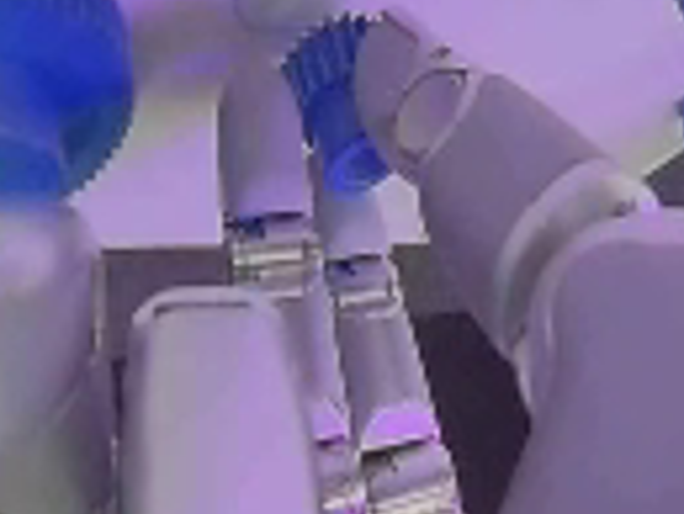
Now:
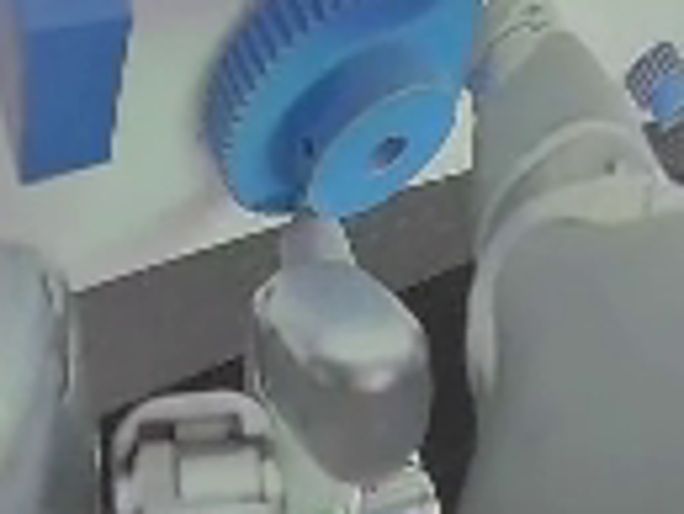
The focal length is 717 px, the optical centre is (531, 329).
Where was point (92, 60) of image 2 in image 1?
moved
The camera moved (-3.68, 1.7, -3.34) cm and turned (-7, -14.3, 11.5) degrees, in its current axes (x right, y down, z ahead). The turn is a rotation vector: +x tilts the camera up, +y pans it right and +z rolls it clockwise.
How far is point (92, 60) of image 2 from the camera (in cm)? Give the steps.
In image 1: it moved, so can't triangulate
Depth by eye ≈ 6.7 cm
